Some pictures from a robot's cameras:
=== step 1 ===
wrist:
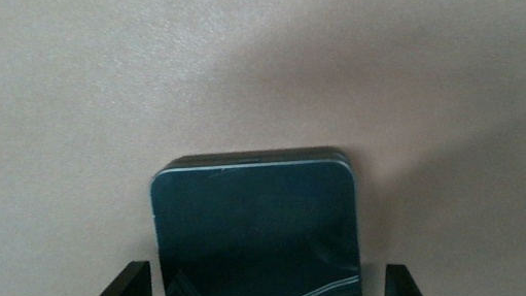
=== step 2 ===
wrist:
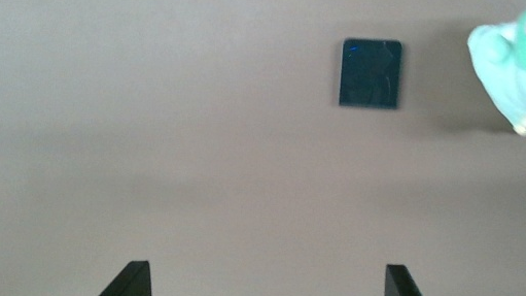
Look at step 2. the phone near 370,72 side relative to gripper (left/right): right
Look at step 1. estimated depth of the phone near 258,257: 0.14 m
